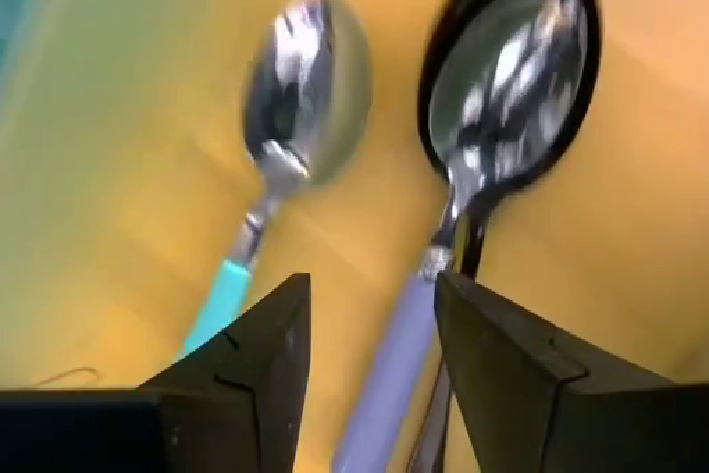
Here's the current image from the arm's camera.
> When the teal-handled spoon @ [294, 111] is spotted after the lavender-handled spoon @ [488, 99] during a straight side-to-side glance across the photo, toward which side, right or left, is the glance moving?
Left.
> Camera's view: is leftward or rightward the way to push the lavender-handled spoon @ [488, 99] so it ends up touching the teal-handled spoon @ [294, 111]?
Leftward.
